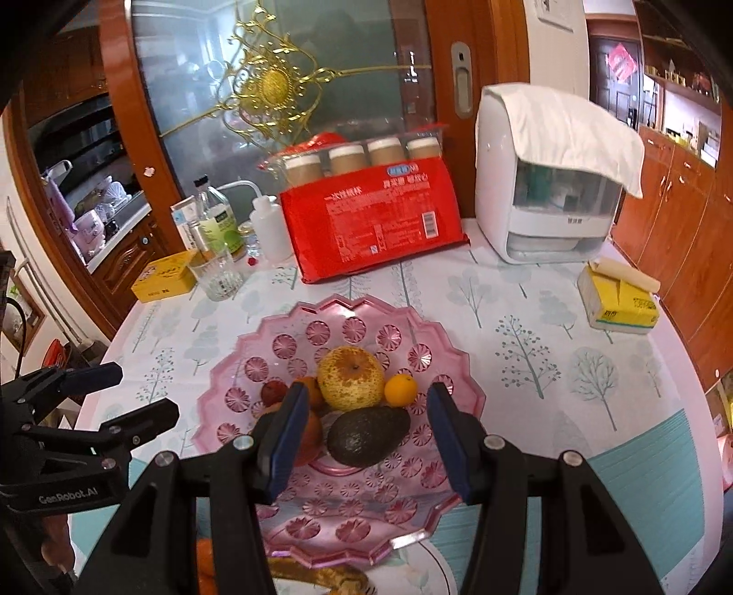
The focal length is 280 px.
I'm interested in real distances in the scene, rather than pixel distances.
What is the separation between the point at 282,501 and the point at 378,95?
0.638 meters

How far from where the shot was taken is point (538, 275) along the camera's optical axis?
40.9cm

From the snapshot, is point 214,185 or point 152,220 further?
point 152,220

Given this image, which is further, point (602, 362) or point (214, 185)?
point (214, 185)

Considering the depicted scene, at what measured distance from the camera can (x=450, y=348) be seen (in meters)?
0.265

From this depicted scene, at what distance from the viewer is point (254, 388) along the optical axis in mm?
292

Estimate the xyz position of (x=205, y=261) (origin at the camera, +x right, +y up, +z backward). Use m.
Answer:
(-0.376, 0.124, -0.564)

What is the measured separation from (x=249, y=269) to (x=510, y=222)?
47.8 cm

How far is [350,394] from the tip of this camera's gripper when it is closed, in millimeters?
131

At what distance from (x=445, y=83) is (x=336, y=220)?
0.344 m

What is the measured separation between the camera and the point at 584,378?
0.274 metres

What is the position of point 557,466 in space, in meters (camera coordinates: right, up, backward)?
(0.059, -0.047, -0.062)

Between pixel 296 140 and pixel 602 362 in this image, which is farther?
pixel 296 140

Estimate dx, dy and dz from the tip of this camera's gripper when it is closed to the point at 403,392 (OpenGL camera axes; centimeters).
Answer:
(3.3, -3.7, -13.0)

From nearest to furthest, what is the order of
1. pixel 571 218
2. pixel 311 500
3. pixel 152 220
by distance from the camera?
pixel 311 500
pixel 571 218
pixel 152 220

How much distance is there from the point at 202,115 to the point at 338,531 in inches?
28.72

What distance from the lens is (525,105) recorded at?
0.793 feet

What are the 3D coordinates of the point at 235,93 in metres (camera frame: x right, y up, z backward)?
(-0.265, 0.446, -0.383)

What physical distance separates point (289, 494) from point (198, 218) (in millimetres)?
526

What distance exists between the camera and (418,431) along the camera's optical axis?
25.5 cm

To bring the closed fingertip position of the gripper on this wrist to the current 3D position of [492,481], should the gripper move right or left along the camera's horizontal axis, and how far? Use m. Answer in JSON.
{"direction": "right", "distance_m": 0.033}

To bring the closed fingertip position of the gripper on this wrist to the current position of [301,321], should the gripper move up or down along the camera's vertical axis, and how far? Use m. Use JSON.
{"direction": "up", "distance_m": 0.029}

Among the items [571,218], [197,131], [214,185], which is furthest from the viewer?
[214,185]

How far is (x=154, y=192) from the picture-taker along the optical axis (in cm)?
50.1

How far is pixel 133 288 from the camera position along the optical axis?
1.598ft

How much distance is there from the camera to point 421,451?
236 mm

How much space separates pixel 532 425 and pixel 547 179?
335 mm
